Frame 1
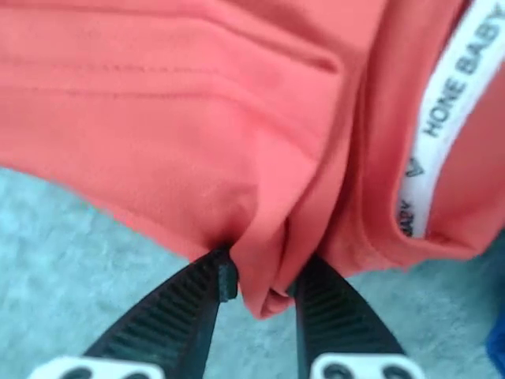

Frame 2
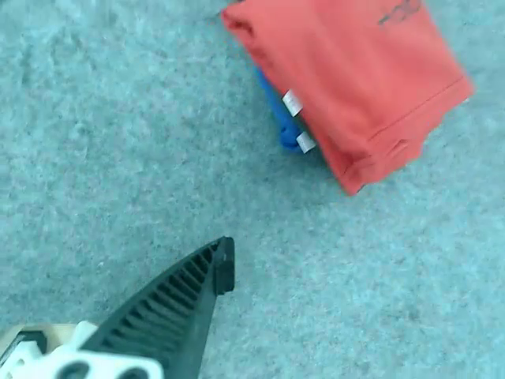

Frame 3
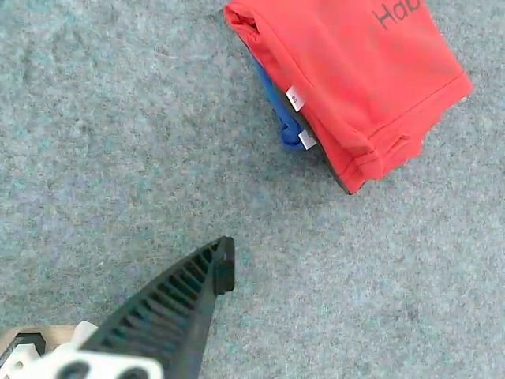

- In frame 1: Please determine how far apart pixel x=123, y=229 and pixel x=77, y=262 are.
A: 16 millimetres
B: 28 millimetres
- B: 28 millimetres
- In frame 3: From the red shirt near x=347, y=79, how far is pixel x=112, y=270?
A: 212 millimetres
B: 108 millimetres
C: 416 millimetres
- A: 212 millimetres
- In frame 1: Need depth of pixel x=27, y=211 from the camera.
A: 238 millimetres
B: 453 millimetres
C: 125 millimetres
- C: 125 millimetres
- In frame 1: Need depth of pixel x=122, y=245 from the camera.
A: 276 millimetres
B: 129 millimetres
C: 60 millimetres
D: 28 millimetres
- B: 129 millimetres
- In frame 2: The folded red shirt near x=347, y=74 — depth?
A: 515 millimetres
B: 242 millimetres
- B: 242 millimetres
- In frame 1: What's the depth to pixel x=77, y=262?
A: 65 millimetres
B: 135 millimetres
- B: 135 millimetres
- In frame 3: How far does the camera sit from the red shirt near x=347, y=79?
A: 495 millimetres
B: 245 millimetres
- B: 245 millimetres
